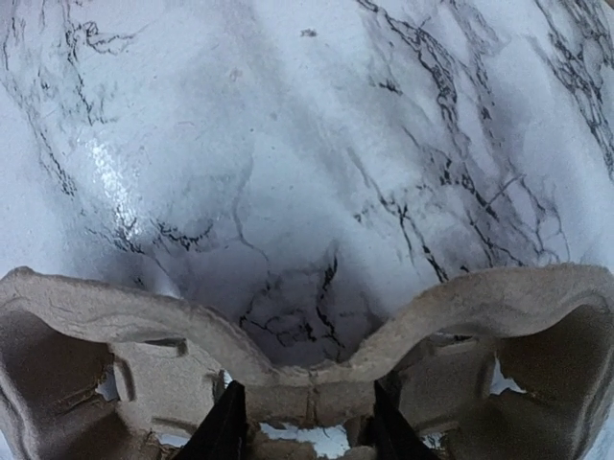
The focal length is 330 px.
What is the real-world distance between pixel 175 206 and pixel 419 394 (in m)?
0.105

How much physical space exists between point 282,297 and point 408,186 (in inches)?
2.12

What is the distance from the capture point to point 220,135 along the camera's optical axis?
0.100 metres

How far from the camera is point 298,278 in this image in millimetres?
104

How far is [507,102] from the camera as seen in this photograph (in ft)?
0.322

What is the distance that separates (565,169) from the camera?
10.1cm

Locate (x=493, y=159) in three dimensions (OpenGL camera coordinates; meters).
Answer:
(0.068, 0.024, -0.100)

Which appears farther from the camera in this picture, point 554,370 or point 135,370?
point 135,370

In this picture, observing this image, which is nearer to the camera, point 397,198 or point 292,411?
point 292,411

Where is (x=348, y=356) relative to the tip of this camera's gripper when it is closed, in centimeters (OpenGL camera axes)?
(1.6, 0.8, -1.4)

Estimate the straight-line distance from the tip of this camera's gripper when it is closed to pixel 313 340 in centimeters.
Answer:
1.9

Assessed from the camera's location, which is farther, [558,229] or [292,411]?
[558,229]

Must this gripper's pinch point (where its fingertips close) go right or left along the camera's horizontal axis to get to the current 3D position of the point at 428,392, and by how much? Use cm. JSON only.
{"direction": "right", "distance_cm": 4.4}

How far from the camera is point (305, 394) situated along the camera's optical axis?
66 mm

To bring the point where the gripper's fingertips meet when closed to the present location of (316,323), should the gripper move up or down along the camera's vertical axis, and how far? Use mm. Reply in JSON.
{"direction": "up", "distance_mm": 20}

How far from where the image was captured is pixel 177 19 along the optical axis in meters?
0.095

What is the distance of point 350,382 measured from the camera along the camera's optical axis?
66mm

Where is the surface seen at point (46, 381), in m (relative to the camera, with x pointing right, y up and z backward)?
(-0.083, -0.051, -0.078)

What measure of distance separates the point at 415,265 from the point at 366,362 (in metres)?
0.050

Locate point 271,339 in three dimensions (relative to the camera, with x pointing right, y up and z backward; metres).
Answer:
(-0.009, -0.038, -0.106)

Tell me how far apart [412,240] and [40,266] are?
141mm

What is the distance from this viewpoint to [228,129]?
10.0 centimetres

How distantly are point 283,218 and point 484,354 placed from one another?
0.085 metres

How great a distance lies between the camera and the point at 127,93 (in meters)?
0.098

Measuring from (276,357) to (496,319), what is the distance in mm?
72
